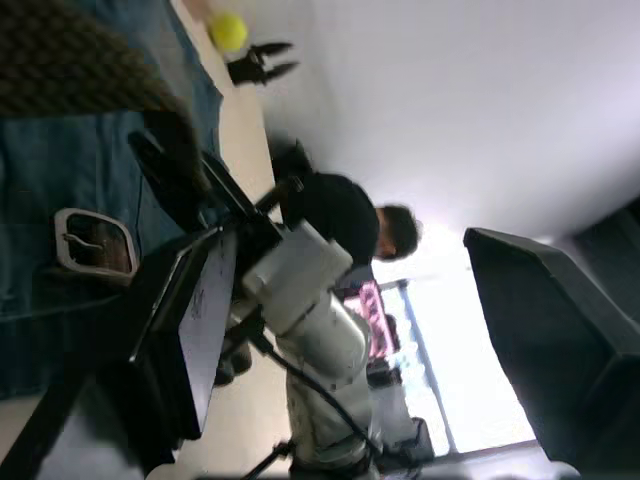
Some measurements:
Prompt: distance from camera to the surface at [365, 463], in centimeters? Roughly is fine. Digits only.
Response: 32

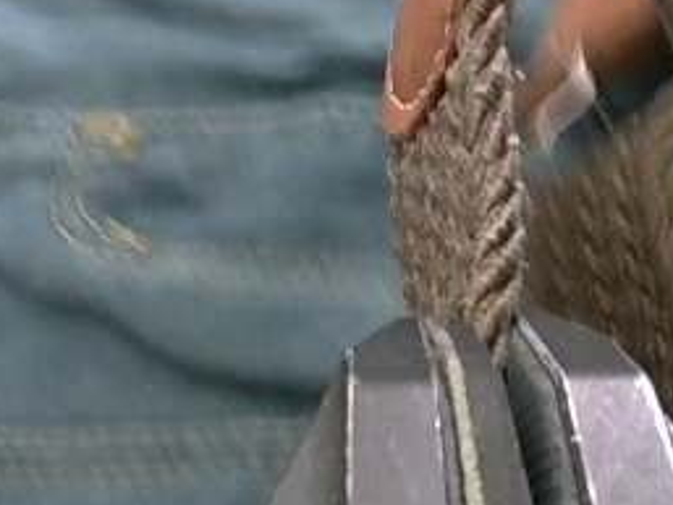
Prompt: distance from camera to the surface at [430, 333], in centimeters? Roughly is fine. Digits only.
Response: 9

